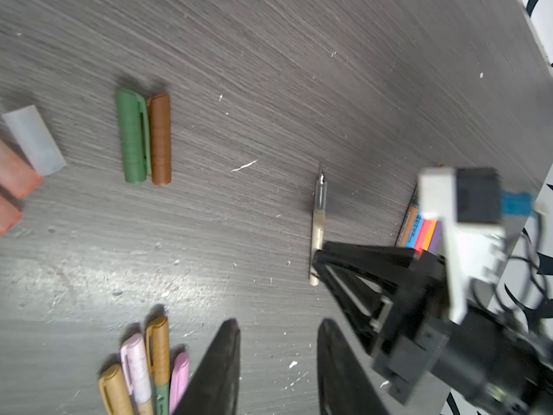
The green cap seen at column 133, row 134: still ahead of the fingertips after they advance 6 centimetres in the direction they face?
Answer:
Yes.
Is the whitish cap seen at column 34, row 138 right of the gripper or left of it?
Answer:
left
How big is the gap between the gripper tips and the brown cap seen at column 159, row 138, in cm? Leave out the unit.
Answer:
14.8
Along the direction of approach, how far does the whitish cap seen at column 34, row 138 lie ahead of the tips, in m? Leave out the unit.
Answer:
0.093
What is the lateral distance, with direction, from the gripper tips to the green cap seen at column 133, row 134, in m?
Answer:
0.090 left
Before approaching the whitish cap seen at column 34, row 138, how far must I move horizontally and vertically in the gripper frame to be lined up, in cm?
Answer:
13.3 left; 2.7 up
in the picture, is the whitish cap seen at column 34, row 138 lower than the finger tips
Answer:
No.
